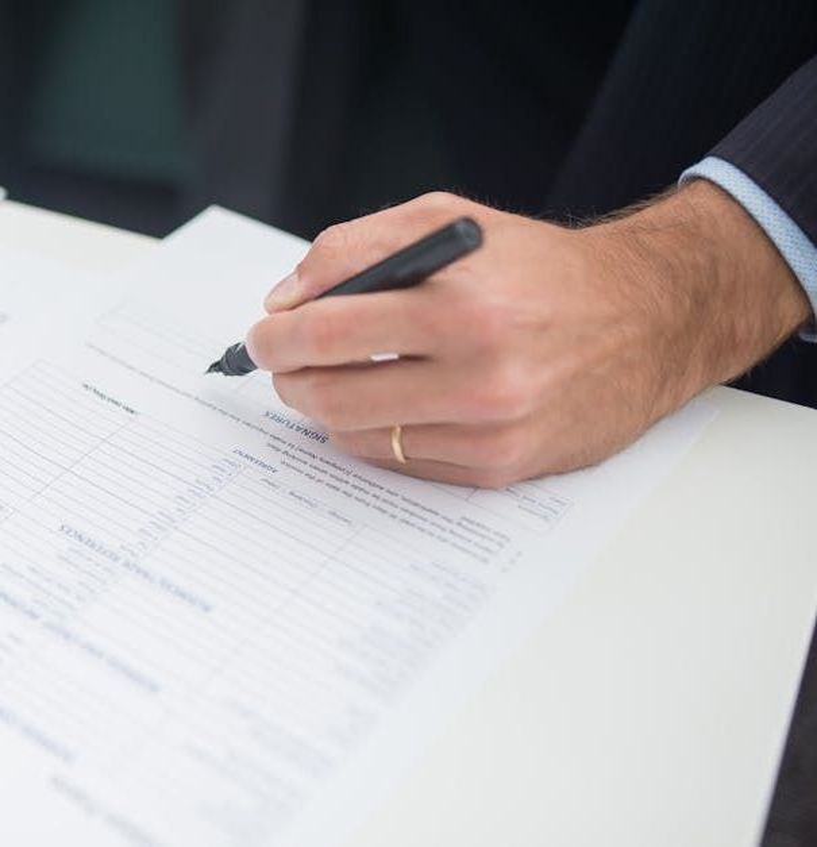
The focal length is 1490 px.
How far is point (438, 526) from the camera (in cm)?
56.2
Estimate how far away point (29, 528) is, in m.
0.55
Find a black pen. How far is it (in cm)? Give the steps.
Position in the image: (382, 277)
Edges: (207, 372), (477, 226)
Apparent size = √((477 − 207)² + (372 − 226)²) = 307 px
Real size ≈ 10.8 cm
Depth = focal length × real size ÷ apparent size = 1490 × 10.8 ÷ 307 = 52.4 cm
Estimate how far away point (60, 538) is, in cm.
54.9
